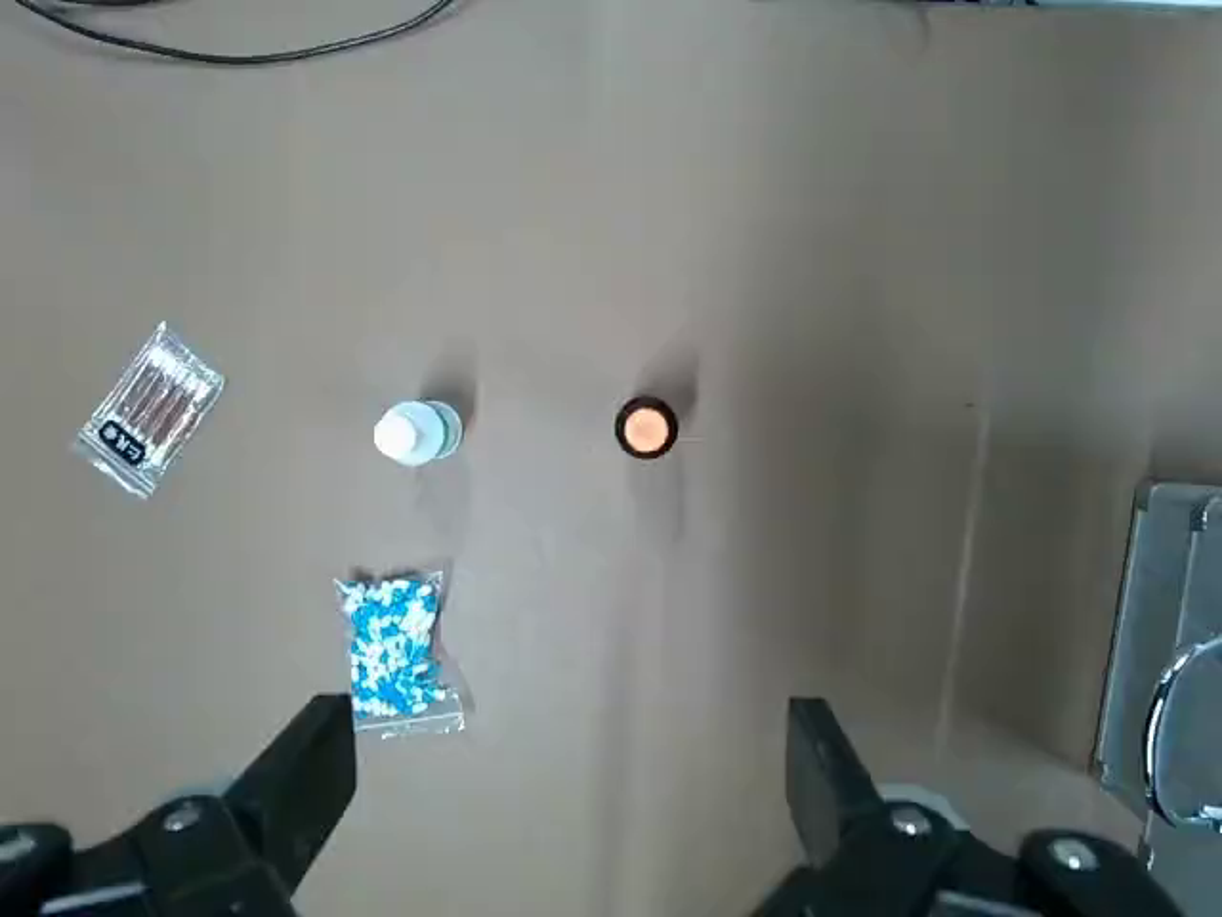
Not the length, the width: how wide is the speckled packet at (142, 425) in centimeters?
Somewhere near 7.4 centimeters.
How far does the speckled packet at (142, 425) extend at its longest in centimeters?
Best guess, 12.6 centimeters.
